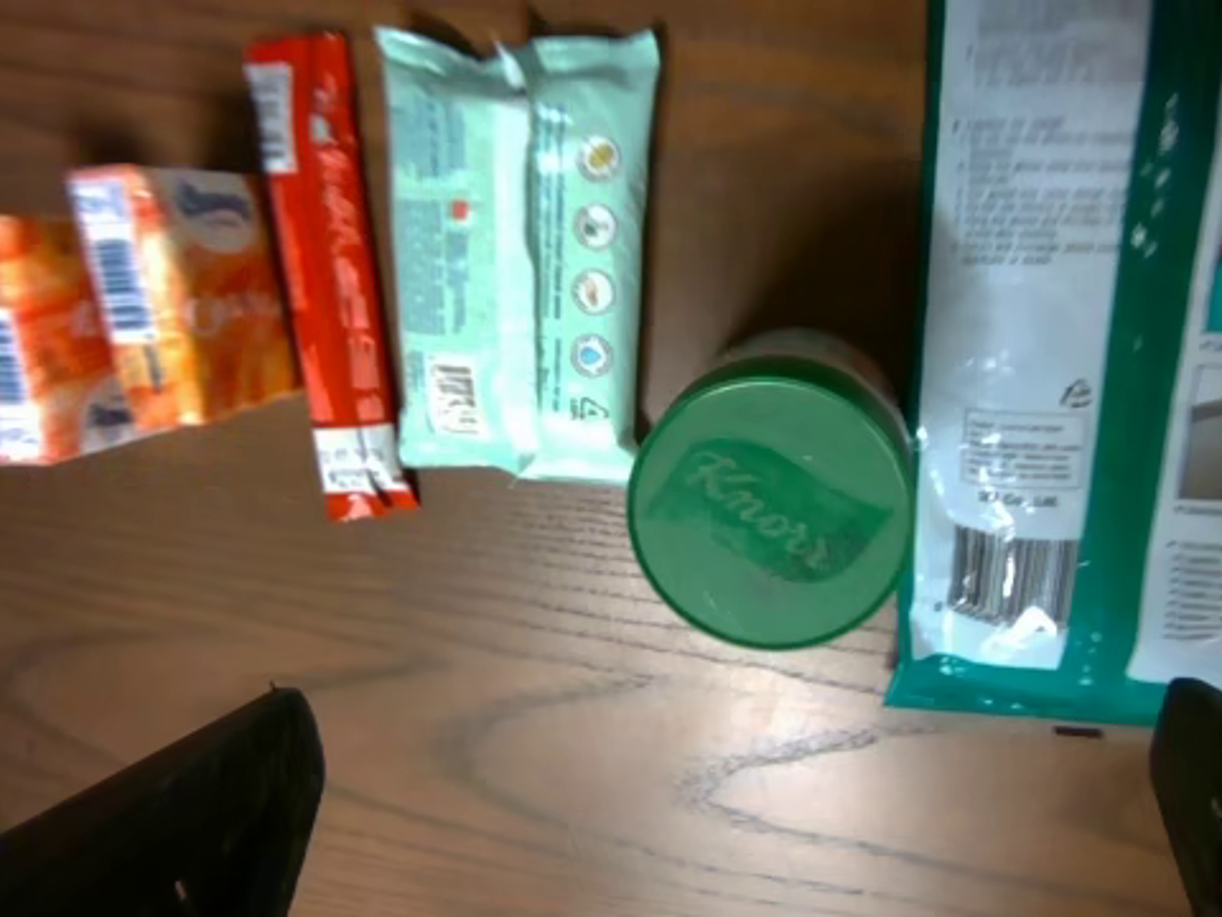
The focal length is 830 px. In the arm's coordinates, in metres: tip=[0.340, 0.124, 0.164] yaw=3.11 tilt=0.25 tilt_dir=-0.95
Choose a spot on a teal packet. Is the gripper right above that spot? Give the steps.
Teal packet: pixel (518, 126)
Where the gripper would land: (788, 517)
Gap right in the image: about -0.083 m
Gap up in the image: about 0.091 m
Image right, in the arm's axes = (cos(yaw), sin(yaw)) = (cos(3.11), sin(3.11)) = (-1.000, 0.032)
Image up, in the arm's axes = (-sin(yaw), cos(yaw)) = (-0.032, -1.000)
Move = gap right * image right + gap up * image up = -0.083 * (-1.000, 0.032) + 0.091 * (-0.032, -1.000) = (0.080, -0.094) m
Goal = tip + move = (0.340, 0.124) + (0.080, -0.094) = (0.420, 0.030) m
Length of the move = sqrt(0.080^2 + (-0.094)^2) = 0.123 m
Lined up (within 0.02 m)? 0.123 >= 0.02, so no
